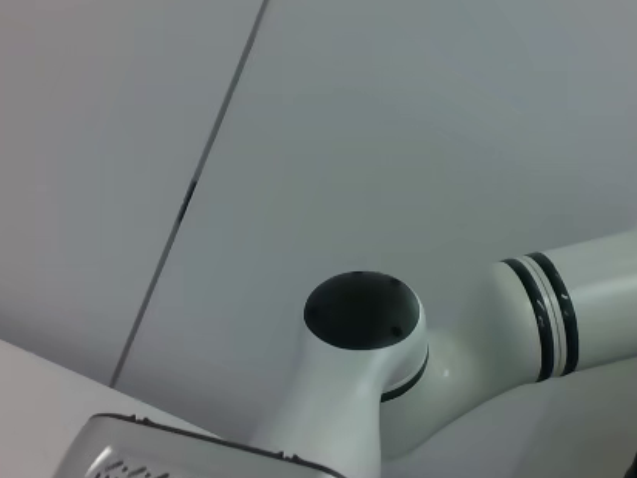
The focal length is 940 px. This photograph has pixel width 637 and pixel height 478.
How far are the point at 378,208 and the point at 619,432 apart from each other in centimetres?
227.7

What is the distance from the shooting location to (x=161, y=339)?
90.1 cm

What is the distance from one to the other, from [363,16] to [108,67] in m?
0.237

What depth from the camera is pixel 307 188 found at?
86.4 cm

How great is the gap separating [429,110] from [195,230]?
0.801 feet

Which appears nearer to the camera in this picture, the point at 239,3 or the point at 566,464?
the point at 239,3

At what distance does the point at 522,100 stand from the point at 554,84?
31mm

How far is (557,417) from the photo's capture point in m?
2.888

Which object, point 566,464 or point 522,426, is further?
point 566,464

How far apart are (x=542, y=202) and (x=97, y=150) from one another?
0.411 m

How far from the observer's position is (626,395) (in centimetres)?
284.8

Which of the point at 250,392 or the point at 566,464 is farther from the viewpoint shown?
the point at 566,464

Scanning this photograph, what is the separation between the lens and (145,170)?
87.6 cm

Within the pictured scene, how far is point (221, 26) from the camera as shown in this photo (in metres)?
0.847

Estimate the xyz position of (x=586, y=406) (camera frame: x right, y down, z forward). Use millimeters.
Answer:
(816, 510, 2870)

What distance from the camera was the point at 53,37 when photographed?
2.838 feet

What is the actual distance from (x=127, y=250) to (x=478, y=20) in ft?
1.265

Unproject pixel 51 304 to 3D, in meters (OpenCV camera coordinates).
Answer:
(-0.256, 0.063, 0.906)

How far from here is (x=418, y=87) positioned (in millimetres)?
838

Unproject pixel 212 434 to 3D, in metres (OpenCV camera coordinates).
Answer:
(-0.099, 0.182, 0.875)

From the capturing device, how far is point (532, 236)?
851 mm
